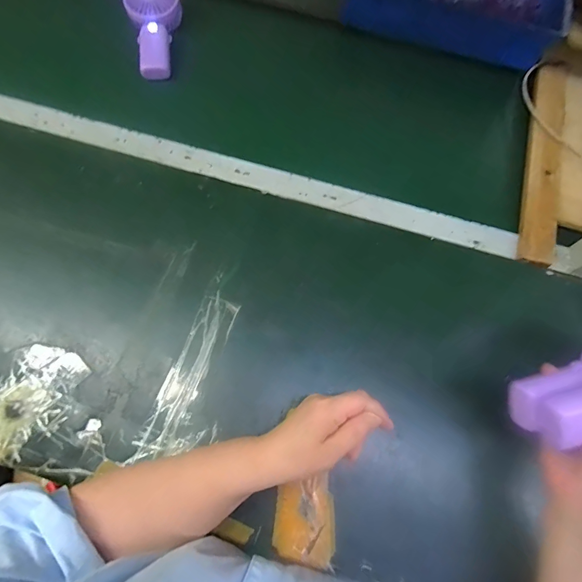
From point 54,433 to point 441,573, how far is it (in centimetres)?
41.4

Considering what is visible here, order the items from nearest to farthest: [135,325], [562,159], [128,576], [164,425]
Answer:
[128,576]
[164,425]
[135,325]
[562,159]

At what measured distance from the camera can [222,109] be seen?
61.5cm

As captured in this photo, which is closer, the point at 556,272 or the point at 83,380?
the point at 83,380

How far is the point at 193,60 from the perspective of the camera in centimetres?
59.0

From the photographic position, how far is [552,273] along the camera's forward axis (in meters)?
0.47

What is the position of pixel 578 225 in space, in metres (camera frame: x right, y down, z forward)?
(0.384, -0.088, 0.479)

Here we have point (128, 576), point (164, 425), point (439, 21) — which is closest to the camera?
point (128, 576)

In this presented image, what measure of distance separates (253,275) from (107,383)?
0.20m

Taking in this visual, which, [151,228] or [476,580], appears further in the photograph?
[151,228]

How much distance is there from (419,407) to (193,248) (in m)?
0.34

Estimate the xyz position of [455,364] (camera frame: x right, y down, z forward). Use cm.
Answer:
(19.6, 8.6, 43.1)

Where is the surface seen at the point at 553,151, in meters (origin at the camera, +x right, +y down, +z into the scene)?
(0.387, -0.205, 0.526)

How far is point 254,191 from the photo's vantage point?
0.50 meters

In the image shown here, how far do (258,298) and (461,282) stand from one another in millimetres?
255

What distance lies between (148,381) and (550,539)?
0.41 m

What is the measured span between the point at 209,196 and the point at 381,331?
29.3cm

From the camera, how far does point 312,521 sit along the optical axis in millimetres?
369

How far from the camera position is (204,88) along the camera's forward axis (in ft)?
1.97

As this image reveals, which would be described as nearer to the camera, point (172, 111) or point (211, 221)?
point (211, 221)

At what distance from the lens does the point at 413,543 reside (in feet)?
1.20

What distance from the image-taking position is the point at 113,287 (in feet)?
1.53

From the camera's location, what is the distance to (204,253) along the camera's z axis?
1.543 feet
